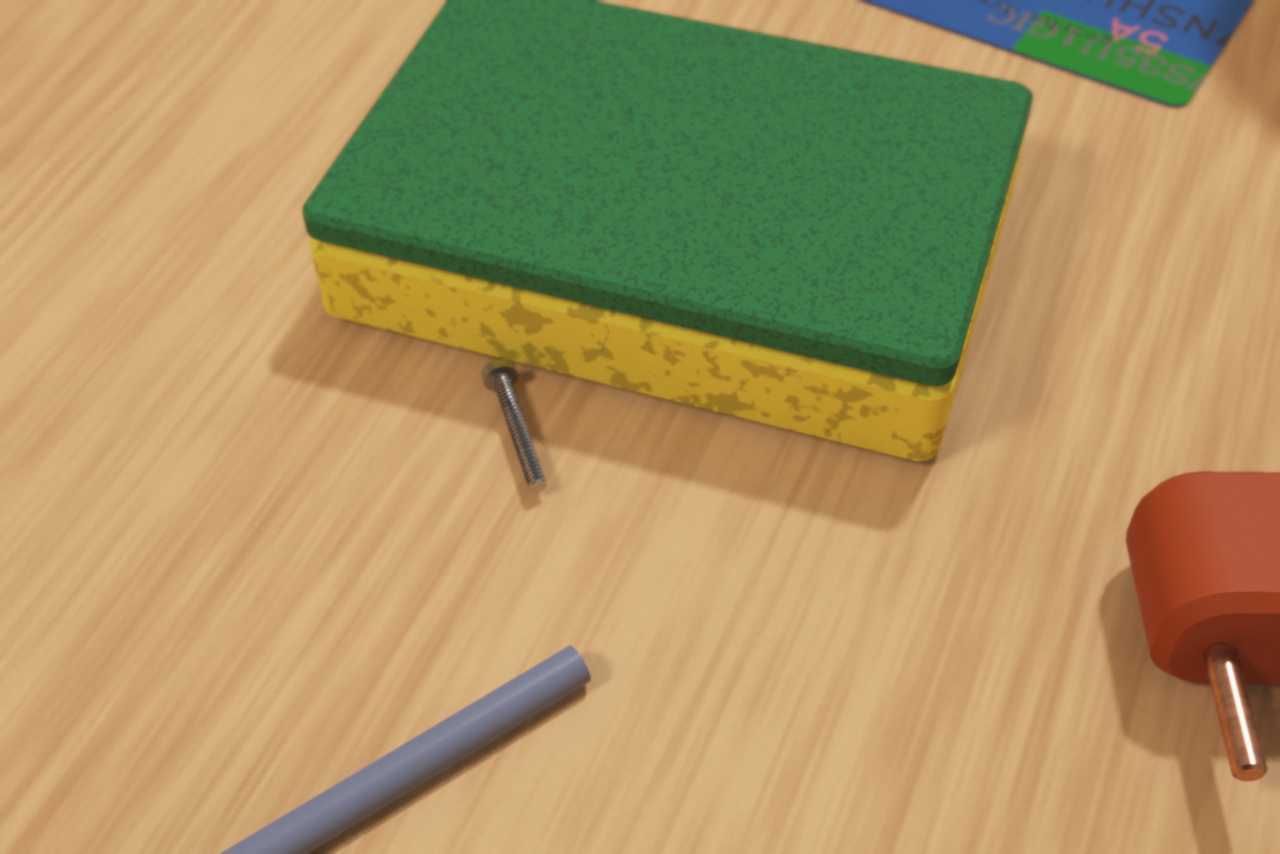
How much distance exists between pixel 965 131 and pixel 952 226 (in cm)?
2.3

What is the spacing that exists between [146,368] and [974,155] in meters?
0.14

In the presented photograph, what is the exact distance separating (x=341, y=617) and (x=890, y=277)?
95mm

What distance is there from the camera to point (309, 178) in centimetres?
29.1

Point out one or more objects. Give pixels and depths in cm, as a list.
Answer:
- bolt (503, 384): 25.2 cm

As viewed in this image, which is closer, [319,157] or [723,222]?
[723,222]

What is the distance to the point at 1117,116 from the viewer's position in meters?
0.30

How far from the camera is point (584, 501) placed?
242 millimetres

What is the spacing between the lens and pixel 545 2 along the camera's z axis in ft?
0.93

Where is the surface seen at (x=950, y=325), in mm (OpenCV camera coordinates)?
(45, -15, 232)

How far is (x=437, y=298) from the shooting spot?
0.25 meters

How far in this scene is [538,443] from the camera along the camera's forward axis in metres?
0.25

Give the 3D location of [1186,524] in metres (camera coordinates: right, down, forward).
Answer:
(0.073, 0.013, 0.213)

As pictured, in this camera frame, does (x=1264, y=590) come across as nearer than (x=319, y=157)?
Yes

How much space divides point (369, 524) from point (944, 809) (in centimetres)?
9.4

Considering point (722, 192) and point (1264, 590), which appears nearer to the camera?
point (1264, 590)

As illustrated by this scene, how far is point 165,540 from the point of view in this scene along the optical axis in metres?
0.24

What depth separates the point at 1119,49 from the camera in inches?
12.24
